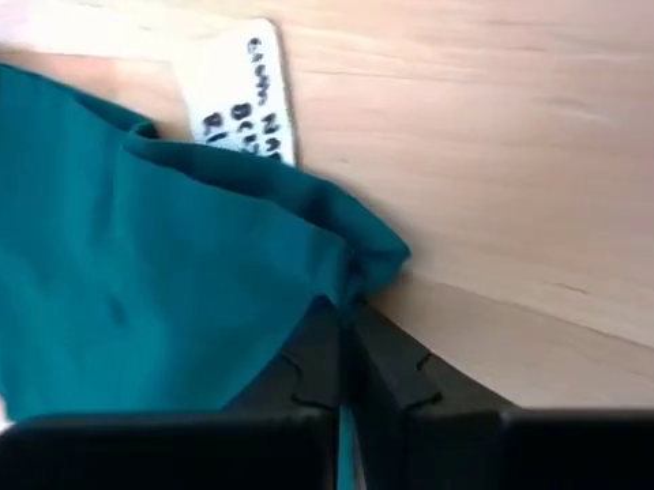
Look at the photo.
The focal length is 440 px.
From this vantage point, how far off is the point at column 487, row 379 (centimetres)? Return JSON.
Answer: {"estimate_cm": 10.6}
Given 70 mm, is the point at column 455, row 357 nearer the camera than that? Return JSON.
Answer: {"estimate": false}
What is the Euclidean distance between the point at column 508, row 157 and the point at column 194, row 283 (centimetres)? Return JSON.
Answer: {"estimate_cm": 9.9}
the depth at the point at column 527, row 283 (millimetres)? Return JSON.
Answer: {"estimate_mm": 96}
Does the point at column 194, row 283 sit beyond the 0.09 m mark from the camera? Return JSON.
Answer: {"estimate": true}
